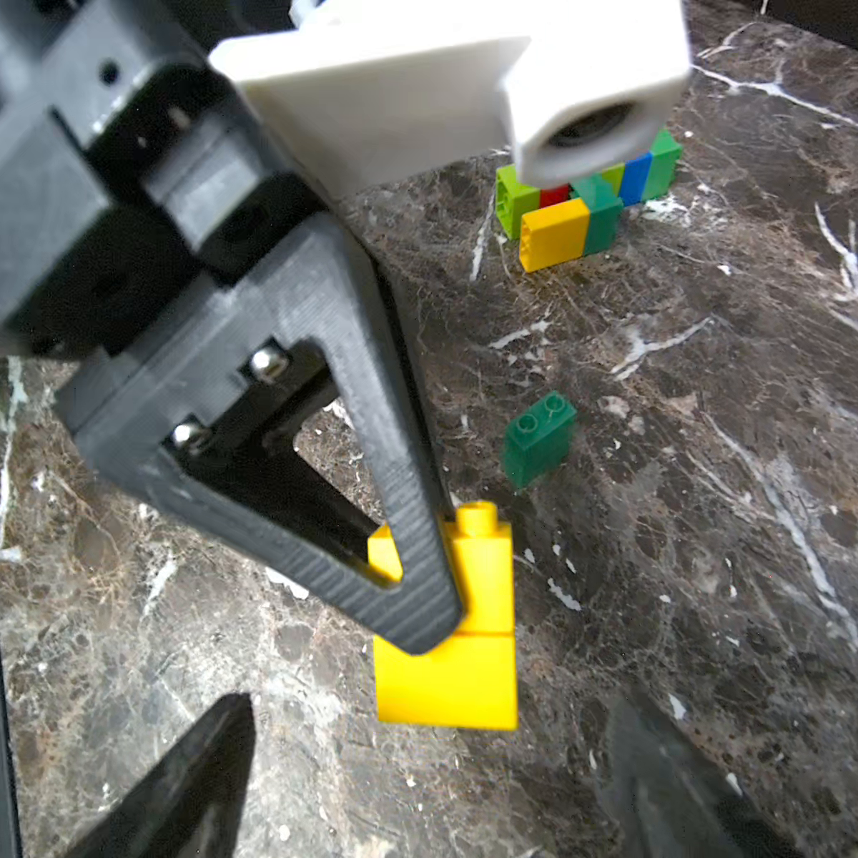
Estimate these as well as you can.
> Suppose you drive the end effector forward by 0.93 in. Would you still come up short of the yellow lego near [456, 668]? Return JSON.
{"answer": false}
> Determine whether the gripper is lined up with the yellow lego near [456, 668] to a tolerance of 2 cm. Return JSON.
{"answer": true}
